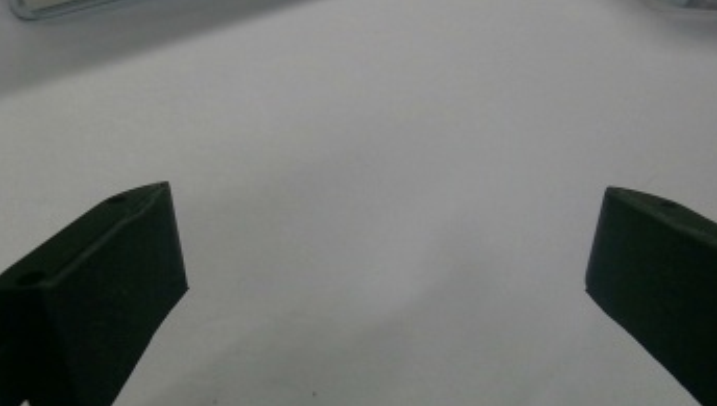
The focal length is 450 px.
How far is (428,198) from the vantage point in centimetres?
16.6

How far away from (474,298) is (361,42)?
0.136 meters

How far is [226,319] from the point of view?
0.130 m

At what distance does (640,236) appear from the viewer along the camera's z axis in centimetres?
8.1

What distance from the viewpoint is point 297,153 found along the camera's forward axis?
0.563 feet

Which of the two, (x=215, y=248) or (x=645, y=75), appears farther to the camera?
(x=645, y=75)

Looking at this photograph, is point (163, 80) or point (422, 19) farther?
point (422, 19)

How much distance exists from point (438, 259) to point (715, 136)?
0.154 m

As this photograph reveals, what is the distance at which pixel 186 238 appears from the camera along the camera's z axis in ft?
0.475

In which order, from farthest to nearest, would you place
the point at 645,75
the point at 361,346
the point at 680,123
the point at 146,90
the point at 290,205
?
the point at 645,75 > the point at 680,123 > the point at 146,90 > the point at 290,205 > the point at 361,346

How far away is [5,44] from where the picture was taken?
191 millimetres

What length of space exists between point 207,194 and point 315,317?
58 millimetres

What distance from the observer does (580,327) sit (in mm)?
141

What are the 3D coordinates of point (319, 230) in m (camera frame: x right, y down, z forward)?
(-0.013, 0.009, 0.152)

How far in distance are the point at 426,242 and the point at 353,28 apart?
0.413 ft

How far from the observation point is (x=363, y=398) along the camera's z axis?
12.1cm

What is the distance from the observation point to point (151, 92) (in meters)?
0.183

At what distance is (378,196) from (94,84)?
12.4 centimetres

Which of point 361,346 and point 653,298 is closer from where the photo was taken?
point 653,298

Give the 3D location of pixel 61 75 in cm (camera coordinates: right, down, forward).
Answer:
(-12.1, -5.2, 18.3)

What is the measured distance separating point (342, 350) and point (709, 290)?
0.289 ft

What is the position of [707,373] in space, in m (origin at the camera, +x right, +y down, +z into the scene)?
(0.054, 0.026, 0.069)

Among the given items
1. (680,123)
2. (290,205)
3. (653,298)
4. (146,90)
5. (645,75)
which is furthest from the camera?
(645,75)
